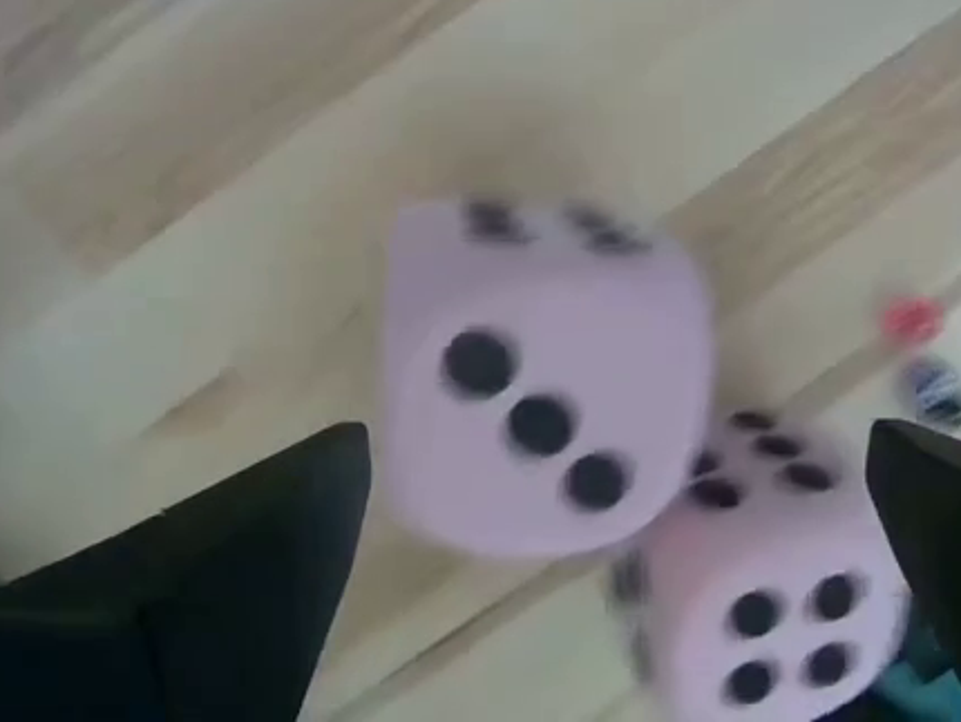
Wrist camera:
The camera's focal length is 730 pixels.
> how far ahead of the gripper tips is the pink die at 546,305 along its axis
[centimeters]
That'd be 5.4 cm.
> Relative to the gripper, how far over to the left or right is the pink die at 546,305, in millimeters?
It comes to 14 mm left.
